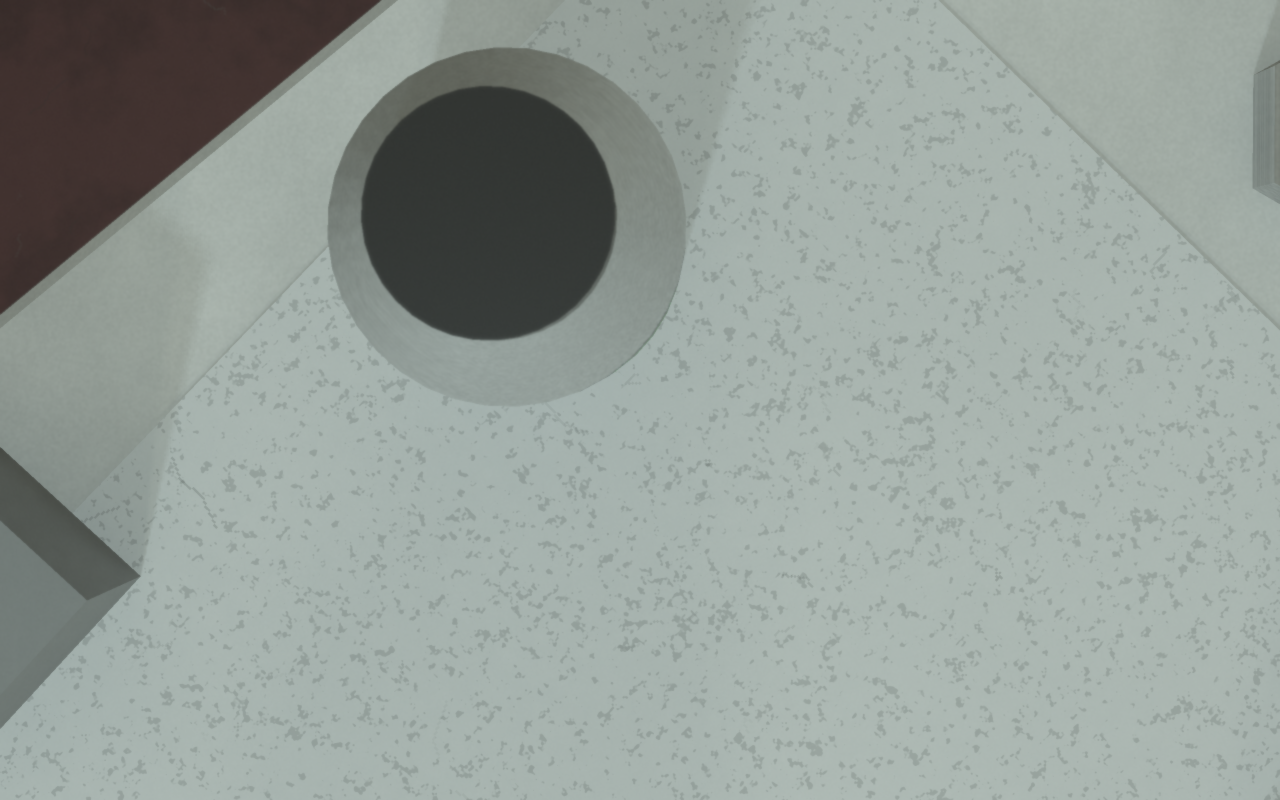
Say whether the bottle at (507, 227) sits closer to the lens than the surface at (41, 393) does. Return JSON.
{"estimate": true}
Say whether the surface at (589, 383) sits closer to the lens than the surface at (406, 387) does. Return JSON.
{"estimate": true}
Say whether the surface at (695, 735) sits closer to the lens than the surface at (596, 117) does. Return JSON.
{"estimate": false}
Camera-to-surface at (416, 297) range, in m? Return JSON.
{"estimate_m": 0.337}
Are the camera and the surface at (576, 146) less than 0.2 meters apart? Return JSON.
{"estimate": false}
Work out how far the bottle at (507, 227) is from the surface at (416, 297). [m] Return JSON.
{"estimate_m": 0.014}
